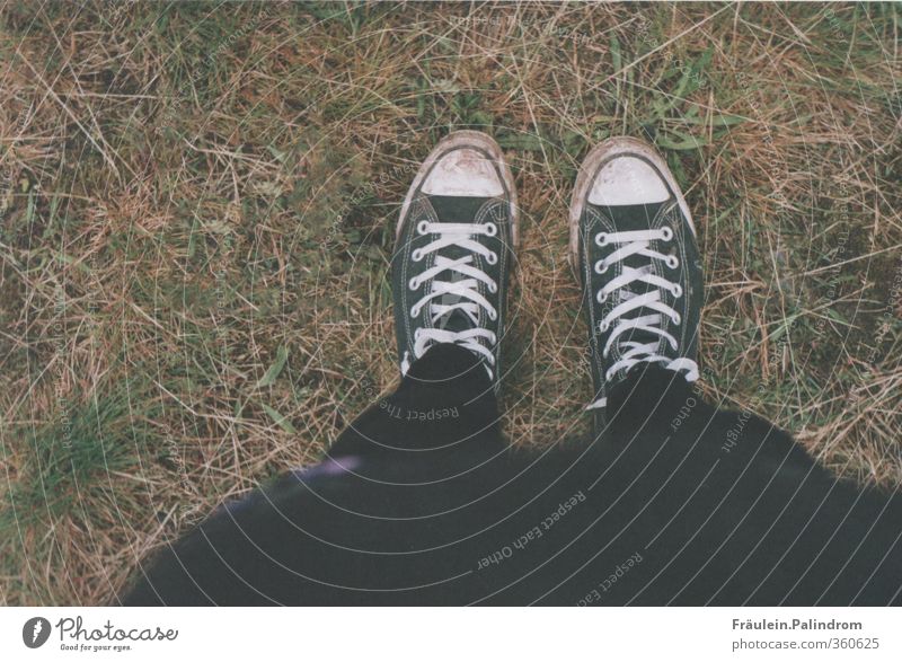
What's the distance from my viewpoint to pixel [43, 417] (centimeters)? 72.0 cm.
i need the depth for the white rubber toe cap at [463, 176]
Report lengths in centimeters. 71.7 cm.
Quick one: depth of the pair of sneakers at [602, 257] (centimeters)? 71.6 cm.
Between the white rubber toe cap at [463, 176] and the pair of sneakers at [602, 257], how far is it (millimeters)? 140 mm.
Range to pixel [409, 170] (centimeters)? 72.0 cm.
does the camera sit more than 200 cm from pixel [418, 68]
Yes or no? No.
